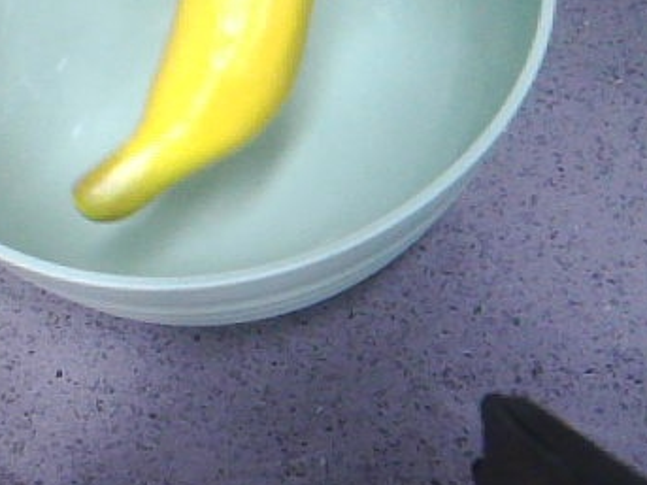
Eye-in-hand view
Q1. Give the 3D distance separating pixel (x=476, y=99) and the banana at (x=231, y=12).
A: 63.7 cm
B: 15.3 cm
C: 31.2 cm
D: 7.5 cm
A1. D: 7.5 cm

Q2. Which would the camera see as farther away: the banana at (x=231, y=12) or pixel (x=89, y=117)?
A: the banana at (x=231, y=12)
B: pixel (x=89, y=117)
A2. B: pixel (x=89, y=117)

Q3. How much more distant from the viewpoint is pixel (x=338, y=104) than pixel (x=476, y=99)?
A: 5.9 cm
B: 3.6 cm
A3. A: 5.9 cm

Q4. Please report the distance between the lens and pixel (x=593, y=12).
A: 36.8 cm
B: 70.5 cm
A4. A: 36.8 cm

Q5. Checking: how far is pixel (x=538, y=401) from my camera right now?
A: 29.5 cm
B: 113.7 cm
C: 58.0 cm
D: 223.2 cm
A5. A: 29.5 cm

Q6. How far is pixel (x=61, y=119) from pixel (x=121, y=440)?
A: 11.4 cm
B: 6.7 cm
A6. A: 11.4 cm

